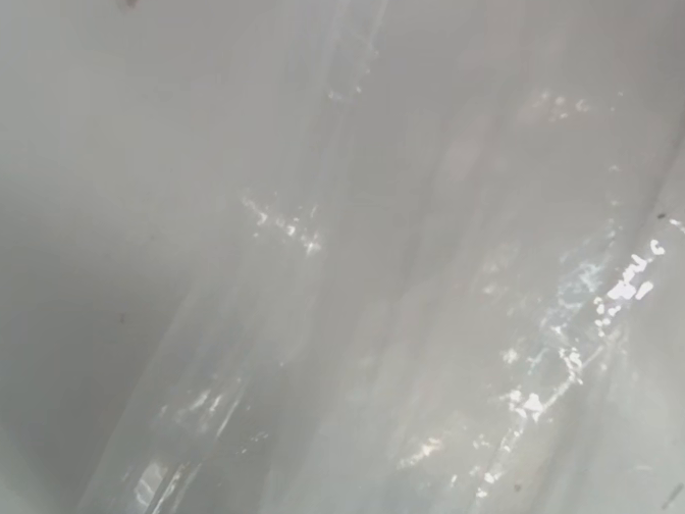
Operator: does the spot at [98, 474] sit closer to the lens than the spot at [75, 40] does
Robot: No.
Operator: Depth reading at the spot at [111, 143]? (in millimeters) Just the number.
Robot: 197
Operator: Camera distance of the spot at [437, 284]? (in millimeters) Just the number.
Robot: 161
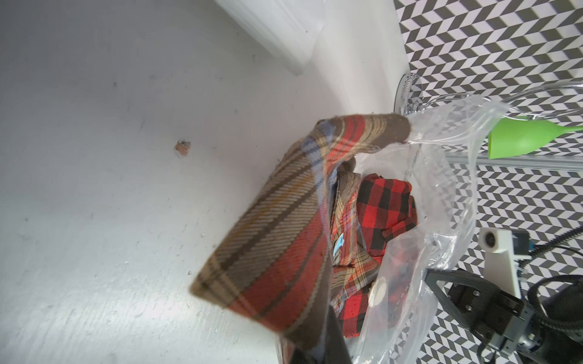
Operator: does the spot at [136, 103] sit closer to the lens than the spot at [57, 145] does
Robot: No.
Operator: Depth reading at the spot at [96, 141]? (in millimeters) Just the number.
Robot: 114
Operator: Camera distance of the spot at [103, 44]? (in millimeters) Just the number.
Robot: 110
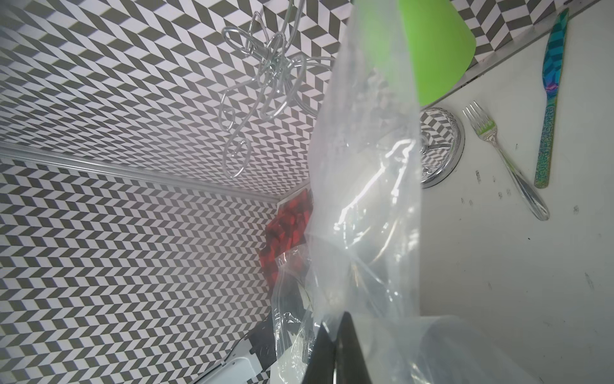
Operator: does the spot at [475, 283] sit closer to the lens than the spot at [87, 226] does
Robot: Yes.
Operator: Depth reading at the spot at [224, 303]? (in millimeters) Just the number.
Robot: 805
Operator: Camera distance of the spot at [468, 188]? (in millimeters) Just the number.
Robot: 348
